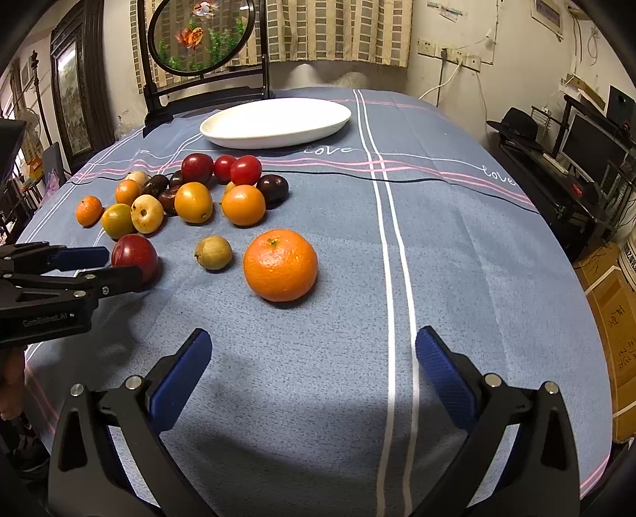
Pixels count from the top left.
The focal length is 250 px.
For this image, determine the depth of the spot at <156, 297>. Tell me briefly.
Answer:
6.1 inches from the camera.
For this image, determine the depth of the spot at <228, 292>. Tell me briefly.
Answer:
6.2 inches from the camera.
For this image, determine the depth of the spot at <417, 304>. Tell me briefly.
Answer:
5.7 inches from the camera.
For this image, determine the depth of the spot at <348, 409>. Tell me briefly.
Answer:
4.2 inches from the camera.
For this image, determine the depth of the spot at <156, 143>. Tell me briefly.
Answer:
15.7 inches from the camera.
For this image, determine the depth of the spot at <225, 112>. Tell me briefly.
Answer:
15.6 inches from the camera.
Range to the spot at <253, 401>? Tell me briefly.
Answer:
Roughly 4.4 inches.
